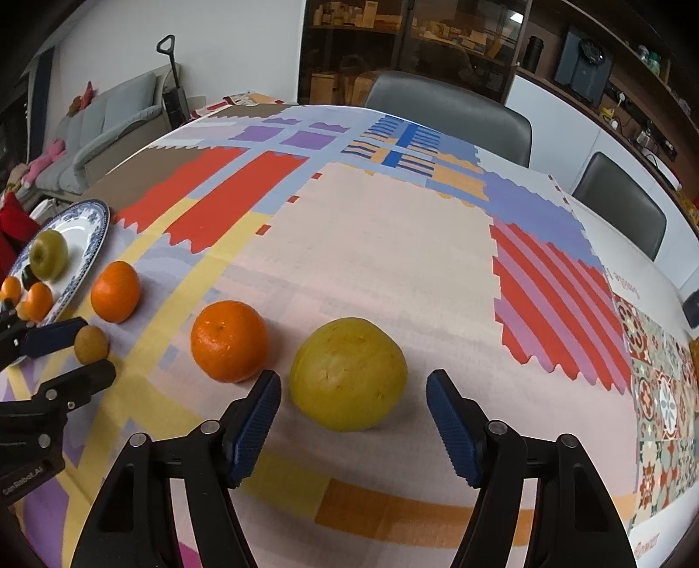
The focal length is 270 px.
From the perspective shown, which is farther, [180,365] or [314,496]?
[180,365]

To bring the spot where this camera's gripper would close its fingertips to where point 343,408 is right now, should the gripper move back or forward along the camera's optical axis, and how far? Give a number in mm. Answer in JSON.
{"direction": "back", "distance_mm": 36}

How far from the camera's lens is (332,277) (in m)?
0.177

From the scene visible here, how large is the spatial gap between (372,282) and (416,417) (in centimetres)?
9.1

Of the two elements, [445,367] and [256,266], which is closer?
[445,367]

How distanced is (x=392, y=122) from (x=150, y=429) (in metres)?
0.540

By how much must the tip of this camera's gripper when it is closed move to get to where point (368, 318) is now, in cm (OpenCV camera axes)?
(0.8, -2.6, 3.3)

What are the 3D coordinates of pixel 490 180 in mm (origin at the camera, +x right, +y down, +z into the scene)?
(198, -175, 326)

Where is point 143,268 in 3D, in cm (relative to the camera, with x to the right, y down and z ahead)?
(-16.3, -2.6, 16.2)

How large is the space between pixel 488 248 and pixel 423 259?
0.074 metres

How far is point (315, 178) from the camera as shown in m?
0.253

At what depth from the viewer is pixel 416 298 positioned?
0.176 m

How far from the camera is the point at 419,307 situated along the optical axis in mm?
172

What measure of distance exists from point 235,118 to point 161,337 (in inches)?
17.85

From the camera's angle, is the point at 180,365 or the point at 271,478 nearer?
the point at 271,478

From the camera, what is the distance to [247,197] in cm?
22.3

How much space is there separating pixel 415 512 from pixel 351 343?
0.092m

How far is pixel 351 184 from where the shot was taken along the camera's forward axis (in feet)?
0.832

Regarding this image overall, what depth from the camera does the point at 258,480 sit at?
101mm

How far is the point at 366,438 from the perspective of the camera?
12.0 centimetres

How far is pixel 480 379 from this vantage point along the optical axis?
146 mm

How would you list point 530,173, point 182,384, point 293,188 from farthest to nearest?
point 530,173
point 293,188
point 182,384

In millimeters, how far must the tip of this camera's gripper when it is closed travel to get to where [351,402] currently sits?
36

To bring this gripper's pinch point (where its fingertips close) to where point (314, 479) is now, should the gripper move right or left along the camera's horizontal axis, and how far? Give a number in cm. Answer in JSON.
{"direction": "left", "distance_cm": 1.9}

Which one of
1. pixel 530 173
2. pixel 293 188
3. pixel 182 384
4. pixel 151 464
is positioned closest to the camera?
pixel 151 464

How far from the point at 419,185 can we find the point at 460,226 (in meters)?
0.074

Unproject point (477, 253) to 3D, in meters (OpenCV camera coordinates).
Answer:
(0.107, -0.042, 0.215)
